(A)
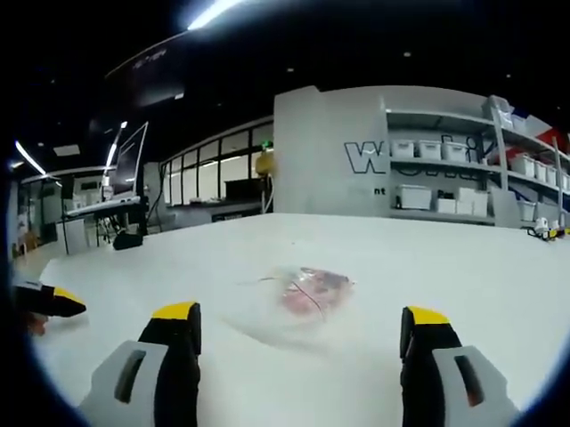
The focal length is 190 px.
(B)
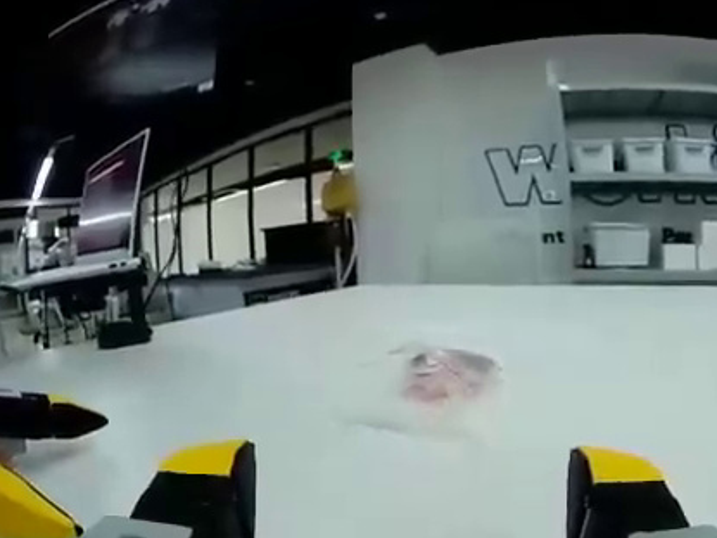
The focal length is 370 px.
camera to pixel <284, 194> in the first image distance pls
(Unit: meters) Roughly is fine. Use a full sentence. The camera's distance to pixel <284, 194> in the first image comes out to 2.8 m.
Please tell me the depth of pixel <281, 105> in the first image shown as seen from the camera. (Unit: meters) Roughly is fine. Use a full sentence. The z-distance from the camera to pixel <281, 105> in the first image shown is 2.6 m.
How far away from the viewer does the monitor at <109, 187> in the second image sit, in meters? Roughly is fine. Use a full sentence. The monitor at <109, 187> in the second image appears at a camera distance of 0.6 m.
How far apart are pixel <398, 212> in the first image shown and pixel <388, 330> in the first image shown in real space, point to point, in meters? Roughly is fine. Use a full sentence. The distance from pixel <398, 212> in the first image shown to pixel <388, 330> in the first image shown is 2.1 m.
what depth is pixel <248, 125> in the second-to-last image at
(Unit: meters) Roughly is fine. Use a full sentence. The z-distance from the camera to pixel <248, 125> in the second-to-last image is 3.6 m.
